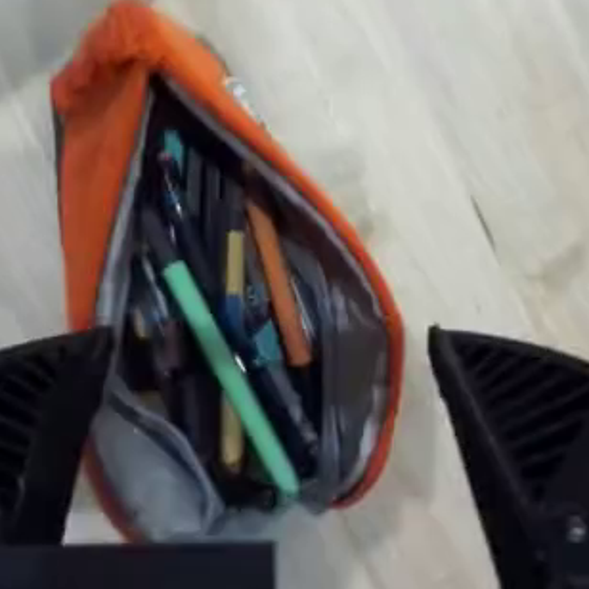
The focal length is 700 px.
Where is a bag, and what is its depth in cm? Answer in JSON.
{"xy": [220, 356], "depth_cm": 30.0}
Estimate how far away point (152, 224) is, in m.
0.290
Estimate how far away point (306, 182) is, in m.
0.252
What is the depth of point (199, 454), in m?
0.303
